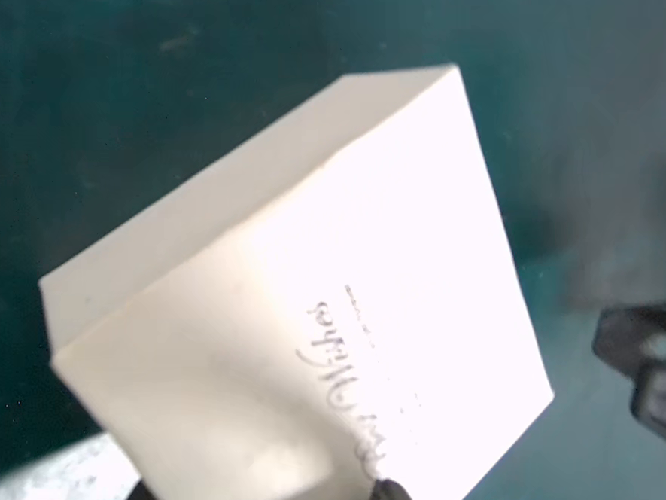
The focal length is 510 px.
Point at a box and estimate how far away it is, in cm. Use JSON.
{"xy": [295, 345], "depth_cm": 7.8}
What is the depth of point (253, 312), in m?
0.074
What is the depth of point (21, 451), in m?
0.100
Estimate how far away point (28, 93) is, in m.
0.090
